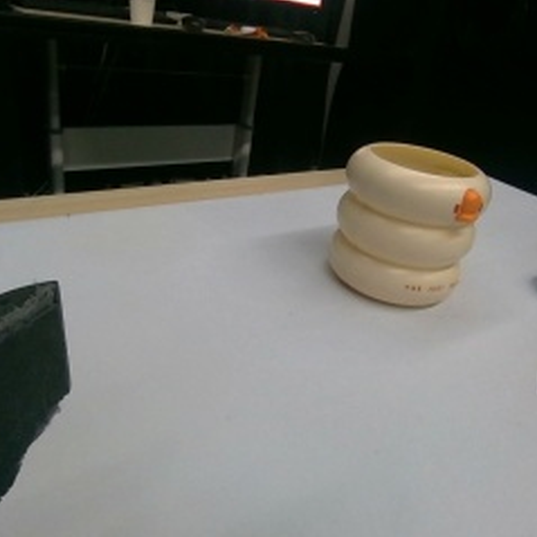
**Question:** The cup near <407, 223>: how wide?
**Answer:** Somewhere near 96 millimetres.

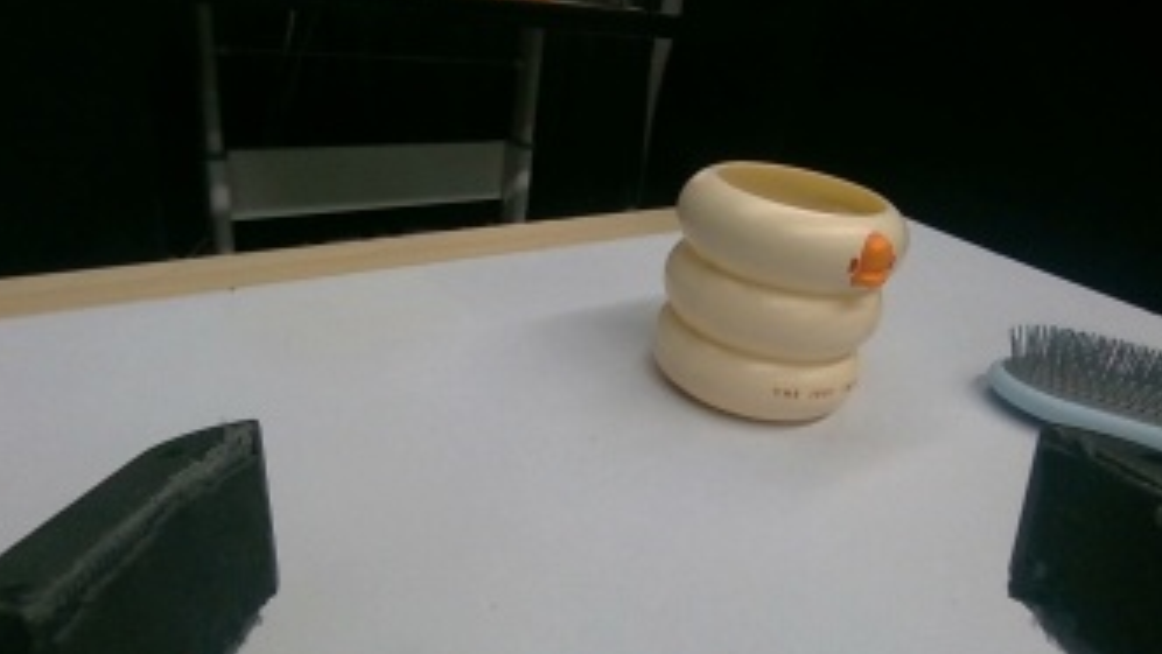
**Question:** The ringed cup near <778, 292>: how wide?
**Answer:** Somewhere near 96 millimetres.

